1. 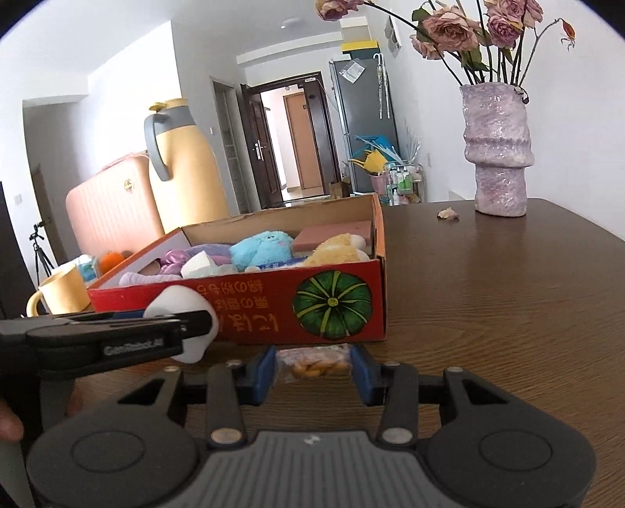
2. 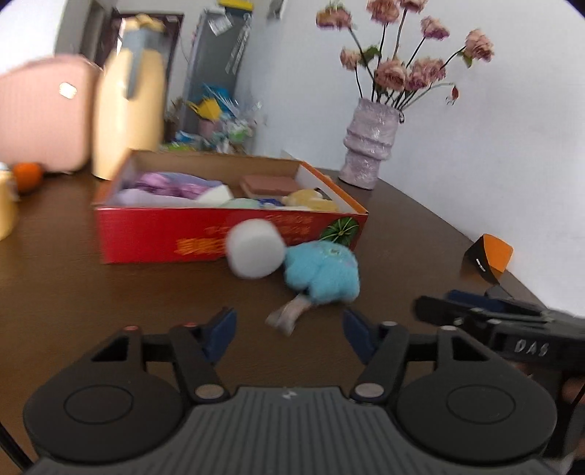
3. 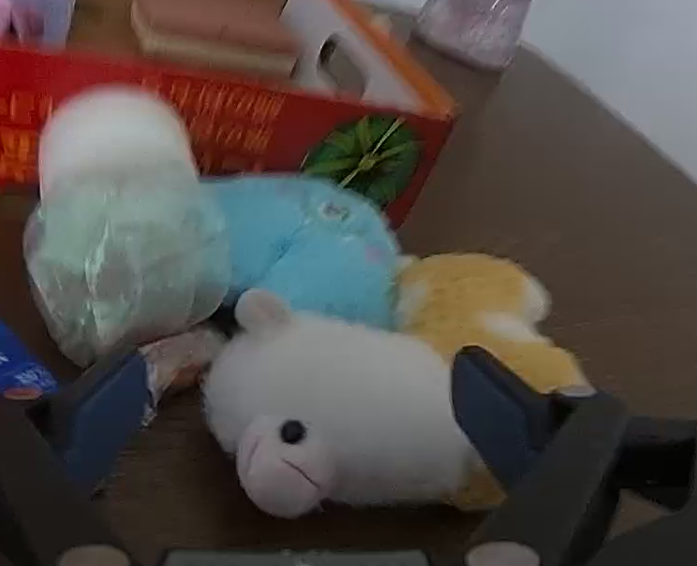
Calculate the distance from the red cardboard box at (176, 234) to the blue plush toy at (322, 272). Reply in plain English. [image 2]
0.16 metres or so.
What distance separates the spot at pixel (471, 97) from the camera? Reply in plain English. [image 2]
It's roughly 0.56 metres from the lens.
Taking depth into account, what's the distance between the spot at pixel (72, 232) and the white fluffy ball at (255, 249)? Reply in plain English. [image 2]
Around 0.26 metres, point to point.
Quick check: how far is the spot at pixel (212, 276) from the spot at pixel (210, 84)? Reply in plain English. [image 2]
They're about 3.02 metres apart.
